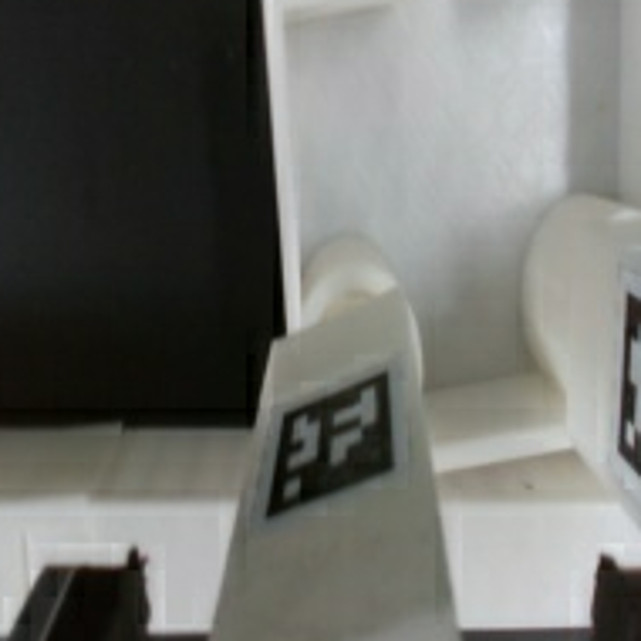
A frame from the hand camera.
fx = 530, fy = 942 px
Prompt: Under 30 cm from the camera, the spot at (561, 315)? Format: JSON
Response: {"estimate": true}

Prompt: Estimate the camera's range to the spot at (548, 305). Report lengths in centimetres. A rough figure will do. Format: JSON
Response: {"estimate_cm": 14}

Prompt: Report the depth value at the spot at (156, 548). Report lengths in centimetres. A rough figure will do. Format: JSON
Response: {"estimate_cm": 13}

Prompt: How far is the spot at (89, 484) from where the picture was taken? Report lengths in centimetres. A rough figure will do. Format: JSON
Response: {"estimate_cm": 14}

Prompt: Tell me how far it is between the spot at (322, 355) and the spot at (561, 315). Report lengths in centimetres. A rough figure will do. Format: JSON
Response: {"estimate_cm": 7}

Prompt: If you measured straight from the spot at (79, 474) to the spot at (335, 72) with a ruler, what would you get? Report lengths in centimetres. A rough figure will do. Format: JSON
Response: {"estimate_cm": 9}

